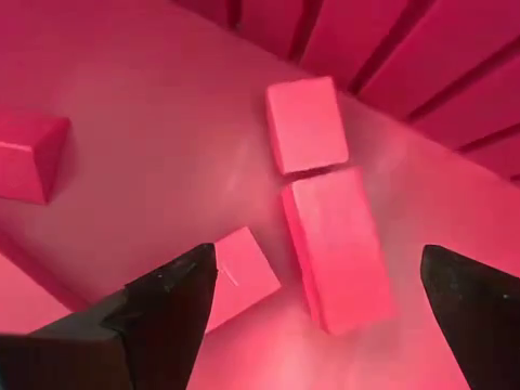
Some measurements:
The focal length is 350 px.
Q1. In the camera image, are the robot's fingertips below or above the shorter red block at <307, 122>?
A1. below

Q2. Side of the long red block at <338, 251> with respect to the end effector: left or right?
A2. right

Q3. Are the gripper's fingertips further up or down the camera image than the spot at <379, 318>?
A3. up

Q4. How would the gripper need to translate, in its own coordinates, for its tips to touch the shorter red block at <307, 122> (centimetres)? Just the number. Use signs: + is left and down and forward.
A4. [0.2, -3.4, 5.9]

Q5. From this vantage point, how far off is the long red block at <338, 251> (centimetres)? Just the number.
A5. 14.8

